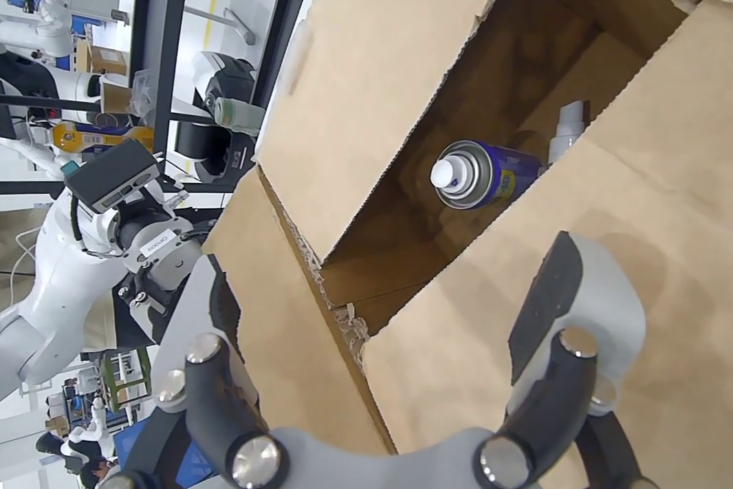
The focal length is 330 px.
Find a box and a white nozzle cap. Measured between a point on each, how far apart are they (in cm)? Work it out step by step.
Box: at (725, 106), depth ~ 7.7 cm
White nozzle cap: at (450, 175), depth ~ 19.8 cm
Offset across the image ~ 5.2 cm
Depth offset = 19.8 - 7.7 = 12.1 cm
Distance = sqrt(offset across the image**2 + depth offset**2) = sqrt(5.2**2 + 12.1**2) = 13.2 cm
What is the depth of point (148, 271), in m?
0.315
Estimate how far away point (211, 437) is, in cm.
6.4
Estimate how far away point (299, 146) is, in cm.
22.7
